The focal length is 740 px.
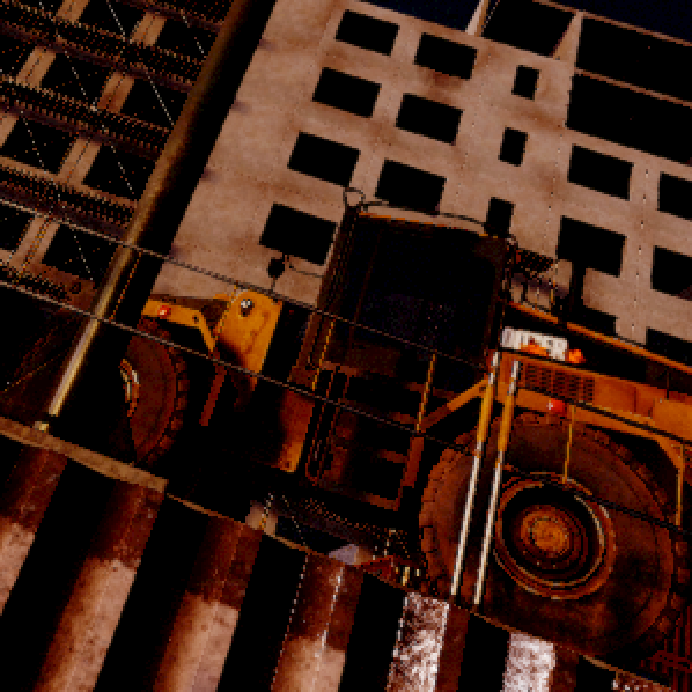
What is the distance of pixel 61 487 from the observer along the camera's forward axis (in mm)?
3537

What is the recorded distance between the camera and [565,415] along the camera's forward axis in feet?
22.6

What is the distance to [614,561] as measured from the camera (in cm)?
623

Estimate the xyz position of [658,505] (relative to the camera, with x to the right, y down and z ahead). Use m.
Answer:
(2.27, 1.12, 6.38)

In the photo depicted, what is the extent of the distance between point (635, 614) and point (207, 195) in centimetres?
2714

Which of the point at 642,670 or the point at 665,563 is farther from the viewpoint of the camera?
the point at 642,670

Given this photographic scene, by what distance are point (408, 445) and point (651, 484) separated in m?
2.08

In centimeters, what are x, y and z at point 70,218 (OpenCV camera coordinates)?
(-1148, -529, 2893)

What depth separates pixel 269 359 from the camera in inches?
318

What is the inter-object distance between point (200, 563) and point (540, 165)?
3376cm

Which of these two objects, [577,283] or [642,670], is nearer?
[577,283]

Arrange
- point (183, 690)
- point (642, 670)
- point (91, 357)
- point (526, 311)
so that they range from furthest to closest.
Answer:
point (642, 670) → point (526, 311) → point (91, 357) → point (183, 690)

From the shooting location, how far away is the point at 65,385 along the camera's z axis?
4.37m

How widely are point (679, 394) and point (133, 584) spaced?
598 cm

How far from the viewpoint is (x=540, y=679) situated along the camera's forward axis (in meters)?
3.81

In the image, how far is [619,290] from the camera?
33.4 metres

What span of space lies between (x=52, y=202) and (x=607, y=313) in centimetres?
2338

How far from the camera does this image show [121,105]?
31147mm

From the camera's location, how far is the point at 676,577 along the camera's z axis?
6.20 m

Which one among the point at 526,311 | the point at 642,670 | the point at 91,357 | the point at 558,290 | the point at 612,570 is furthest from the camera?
the point at 558,290

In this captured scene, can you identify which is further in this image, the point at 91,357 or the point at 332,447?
the point at 332,447

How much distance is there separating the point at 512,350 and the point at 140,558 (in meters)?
5.38

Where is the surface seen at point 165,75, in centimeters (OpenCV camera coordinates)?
(-832, -1252, 3186)
